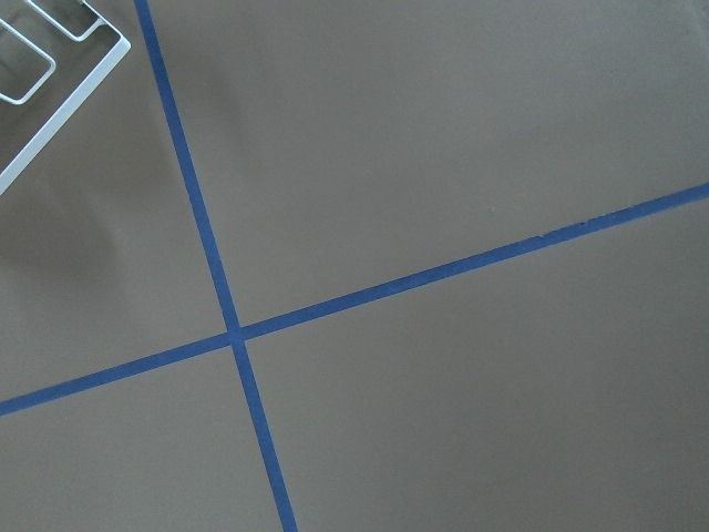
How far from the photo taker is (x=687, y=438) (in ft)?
1.177

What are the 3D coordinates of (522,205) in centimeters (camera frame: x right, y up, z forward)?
(12.1, 4.6, 37.4)

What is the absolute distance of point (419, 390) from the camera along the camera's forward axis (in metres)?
0.369

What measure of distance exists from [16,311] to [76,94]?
16.8cm

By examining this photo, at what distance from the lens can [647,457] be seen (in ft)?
1.178

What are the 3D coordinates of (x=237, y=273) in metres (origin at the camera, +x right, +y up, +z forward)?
(-0.086, -0.003, 0.379)

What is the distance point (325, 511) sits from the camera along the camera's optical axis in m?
0.366

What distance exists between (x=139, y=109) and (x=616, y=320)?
15.12 inches

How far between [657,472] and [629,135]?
240 mm

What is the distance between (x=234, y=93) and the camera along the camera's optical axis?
1.272 ft

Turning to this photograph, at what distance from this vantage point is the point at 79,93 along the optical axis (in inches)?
15.11

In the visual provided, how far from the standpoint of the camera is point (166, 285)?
1.249ft

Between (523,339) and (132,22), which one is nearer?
(523,339)

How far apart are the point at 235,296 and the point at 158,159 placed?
0.390 ft

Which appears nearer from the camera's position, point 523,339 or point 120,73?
point 523,339

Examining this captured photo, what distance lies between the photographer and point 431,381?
14.51 inches

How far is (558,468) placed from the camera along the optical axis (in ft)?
1.185

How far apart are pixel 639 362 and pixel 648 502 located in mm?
97

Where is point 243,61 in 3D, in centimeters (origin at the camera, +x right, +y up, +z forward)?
(-8.5, 15.7, 38.9)

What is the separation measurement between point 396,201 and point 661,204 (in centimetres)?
19.1
